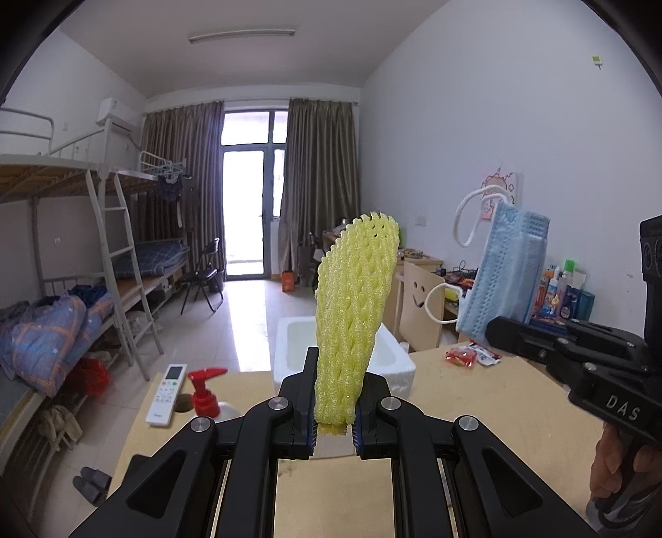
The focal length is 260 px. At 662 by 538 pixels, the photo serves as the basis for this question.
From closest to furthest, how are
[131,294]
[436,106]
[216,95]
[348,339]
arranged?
[348,339] → [131,294] → [436,106] → [216,95]

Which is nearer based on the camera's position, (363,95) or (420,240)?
(420,240)

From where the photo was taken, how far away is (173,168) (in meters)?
2.25

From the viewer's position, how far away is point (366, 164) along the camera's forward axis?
3200 millimetres

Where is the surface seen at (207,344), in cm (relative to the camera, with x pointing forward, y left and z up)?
(191.1, 104.5, -47.3)

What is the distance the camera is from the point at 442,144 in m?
1.63

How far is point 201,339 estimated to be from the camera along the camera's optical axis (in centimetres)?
197.6

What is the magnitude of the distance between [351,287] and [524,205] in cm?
145.4

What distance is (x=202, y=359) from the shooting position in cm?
171.2

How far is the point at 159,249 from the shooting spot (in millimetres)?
2693

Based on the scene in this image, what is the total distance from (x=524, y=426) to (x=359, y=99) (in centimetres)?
425.1

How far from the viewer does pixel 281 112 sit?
309.8 centimetres

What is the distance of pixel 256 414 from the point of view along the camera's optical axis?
73 millimetres

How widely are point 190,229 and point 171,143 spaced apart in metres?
1.38

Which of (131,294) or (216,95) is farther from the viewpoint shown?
(216,95)

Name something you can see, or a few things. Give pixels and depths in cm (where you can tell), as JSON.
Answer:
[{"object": "red-pump bottle", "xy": [205, 393], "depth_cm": 21.5}, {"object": "white foam box", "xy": [397, 364], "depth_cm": 30.1}, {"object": "wooden table", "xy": [476, 397], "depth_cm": 43.9}, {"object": "white remote", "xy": [166, 393], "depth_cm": 38.7}, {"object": "yellow foam fruit net", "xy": [351, 310]}]

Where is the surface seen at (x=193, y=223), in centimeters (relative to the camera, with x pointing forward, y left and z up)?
(304.5, 191.7, 89.0)

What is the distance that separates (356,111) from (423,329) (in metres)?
3.55
